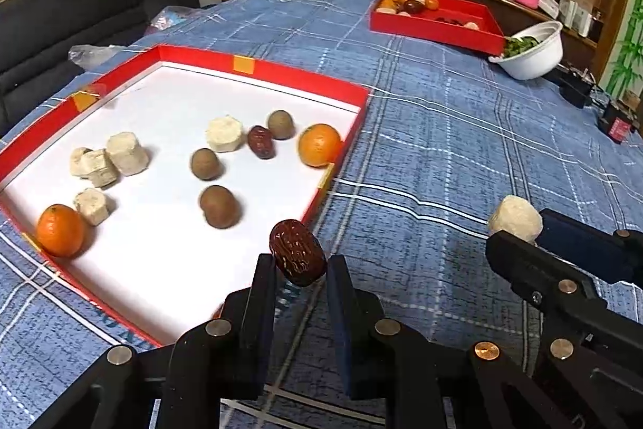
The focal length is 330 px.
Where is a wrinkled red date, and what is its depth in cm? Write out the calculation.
Pixel: (298, 251)
Opposite edges: (278, 223), (315, 282)
Span in pixels = sqrt((315 - 278)^2 + (282 - 223)^2) = 70 px
Actual span ≈ 2.7 cm
Depth = focal length * actual span / span in pixels = 330 * 2.7 / 70 = 12.7 cm
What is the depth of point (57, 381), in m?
0.115
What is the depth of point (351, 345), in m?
0.075
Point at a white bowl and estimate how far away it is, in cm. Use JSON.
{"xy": [536, 56], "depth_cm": 34.7}
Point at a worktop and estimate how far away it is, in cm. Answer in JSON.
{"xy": [449, 145], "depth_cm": 27.8}
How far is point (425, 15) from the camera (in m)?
0.572
